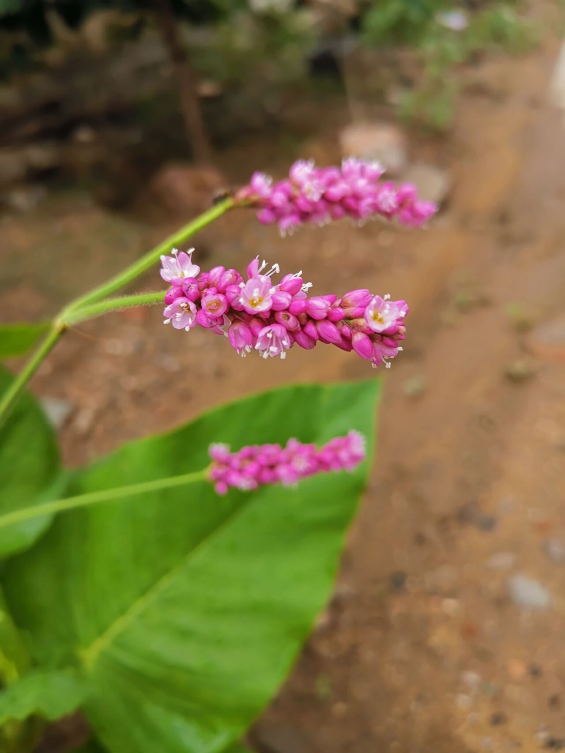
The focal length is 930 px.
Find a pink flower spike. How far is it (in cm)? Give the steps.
Position in the image: (282, 462)
Edge pixels: (208, 473), (364, 450)
Apparent span = sqrt((364 - 208)^2 + (473 - 450)^2) = 158 px
Physical span ≈ 3.0 cm
Depth = focal length * physical span / apparent span = 930 * 3.0 / 158 = 17.7 cm
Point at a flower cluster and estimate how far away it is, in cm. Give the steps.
Position in the image: (280, 312)
Edge pixels: (167, 291), (402, 334)
Apparent span = sqrt((402 - 167)^2 + (334 - 291)^2) = 239 px
Physical span ≈ 3.3 cm
Depth = focal length * physical span / apparent span = 930 * 3.3 / 239 = 12.8 cm
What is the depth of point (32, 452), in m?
0.228
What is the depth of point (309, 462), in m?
0.176
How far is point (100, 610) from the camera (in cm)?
21.9
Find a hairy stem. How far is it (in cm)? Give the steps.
Position in the image: (150, 257)
Edge pixels: (61, 318), (233, 200)
Apparent span = sqrt((233 - 61)^2 + (318 - 200)^2) = 209 px
Physical span ≈ 3.6 cm
Depth = focal length * physical span / apparent span = 930 * 3.6 / 209 = 16.0 cm
